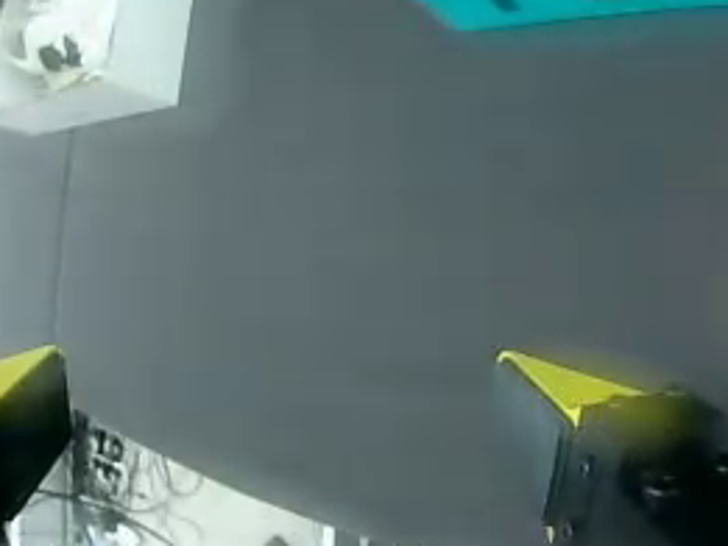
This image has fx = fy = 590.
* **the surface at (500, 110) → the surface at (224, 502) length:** 150.5 centimeters
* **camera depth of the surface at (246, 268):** 53.1 centimeters
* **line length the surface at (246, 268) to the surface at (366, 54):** 21.9 centimeters
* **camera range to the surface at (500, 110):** 40.2 centimeters
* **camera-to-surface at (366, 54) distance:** 46.6 centimeters
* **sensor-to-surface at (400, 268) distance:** 44.5 centimeters
